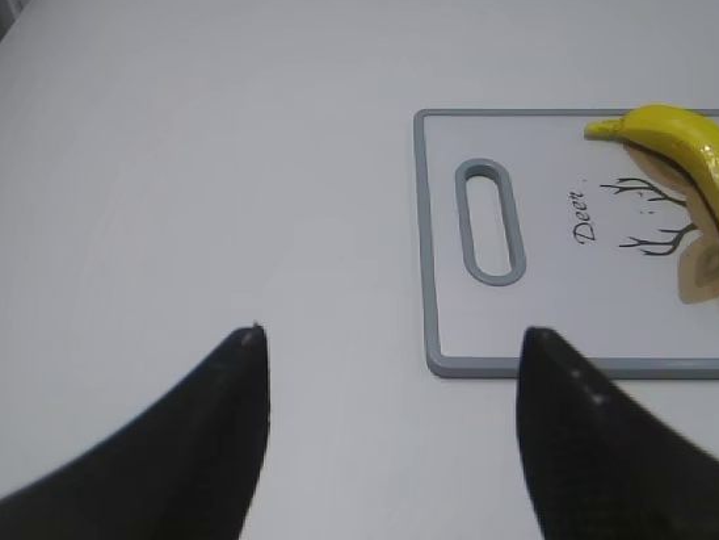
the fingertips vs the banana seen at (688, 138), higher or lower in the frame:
lower
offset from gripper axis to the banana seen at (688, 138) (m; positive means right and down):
0.208, 0.041
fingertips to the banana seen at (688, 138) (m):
0.397
